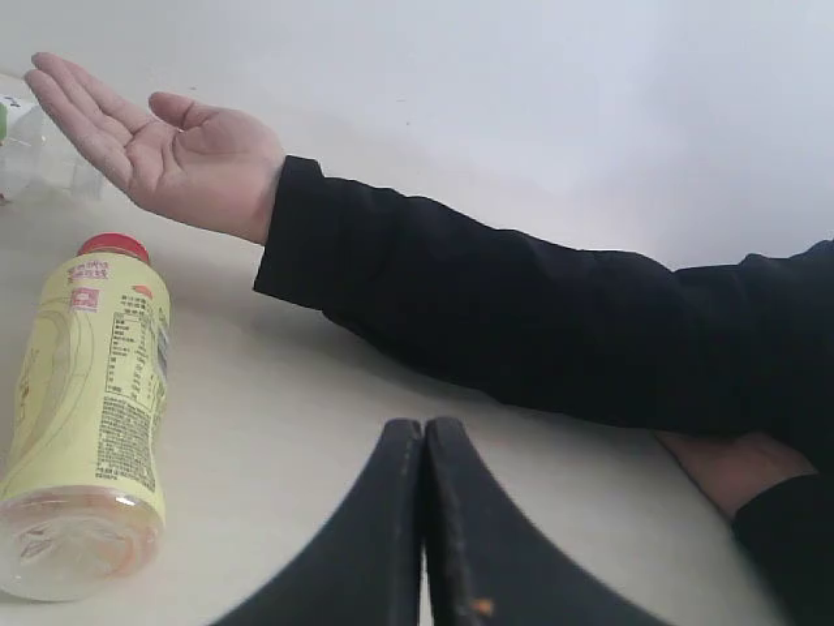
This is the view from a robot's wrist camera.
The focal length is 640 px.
[request] Which is closer, the black sleeve located at <521, 313> or the yellow bottle located at <91, 390>, to the gripper fingertips? Tell me briefly.
[reply] The yellow bottle is nearer.
